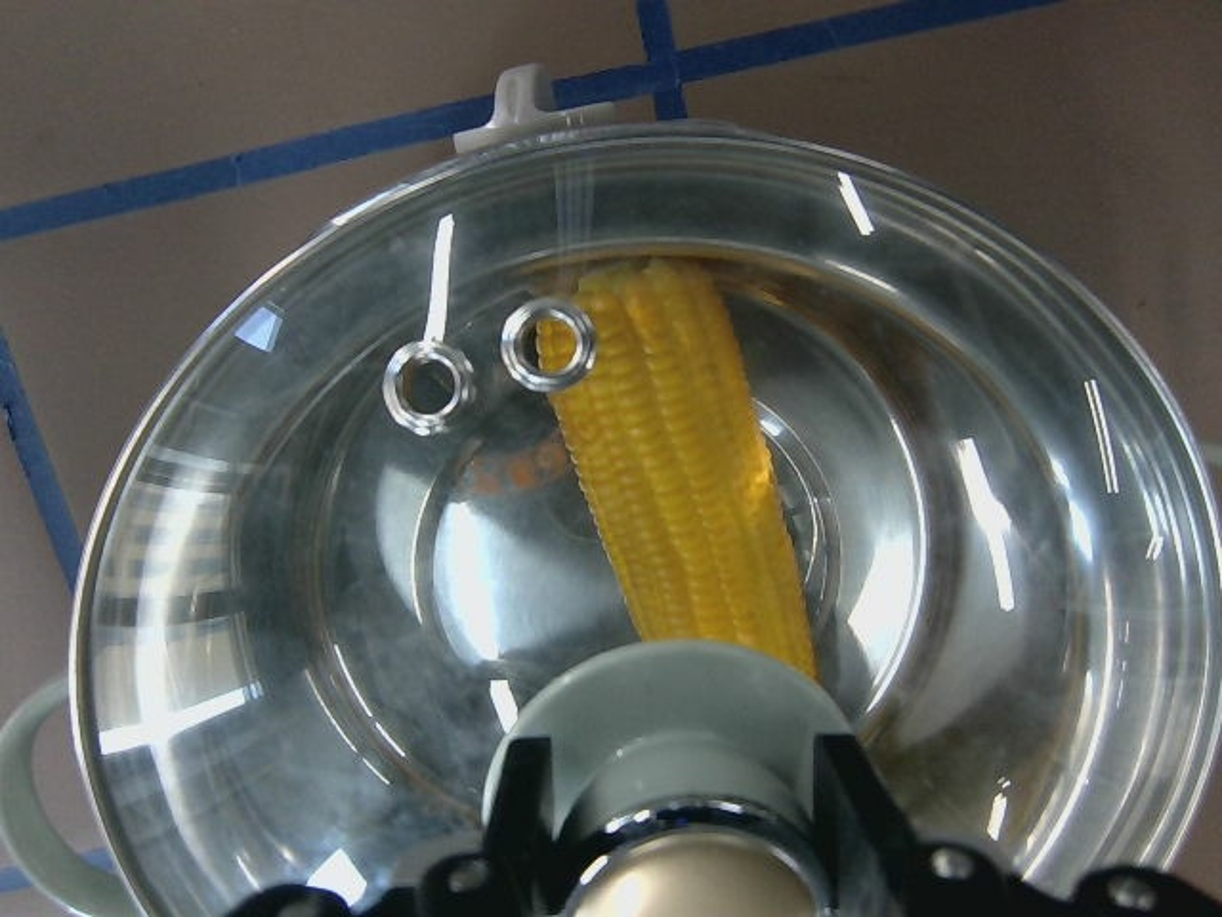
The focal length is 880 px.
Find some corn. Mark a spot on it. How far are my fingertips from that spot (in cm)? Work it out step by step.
Where the fingertips would meet: at (682, 784), depth ≈ 16.0 cm
Corn: at (663, 440), depth ≈ 21.8 cm
Ahead = object depth - fingertip depth = 21.8 - 16.0 = 5.8 cm
Right of the fingertips ≈ -0.1 cm
Down from the fingertips ≈ -6.3 cm
Straight-line distance = √(ahead² + right² + down²) = √(5.8² + (-0.1)² + (-6.3)²) = 8.6 cm
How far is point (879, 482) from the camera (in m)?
0.262
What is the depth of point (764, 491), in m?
0.231
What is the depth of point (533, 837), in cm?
12.3
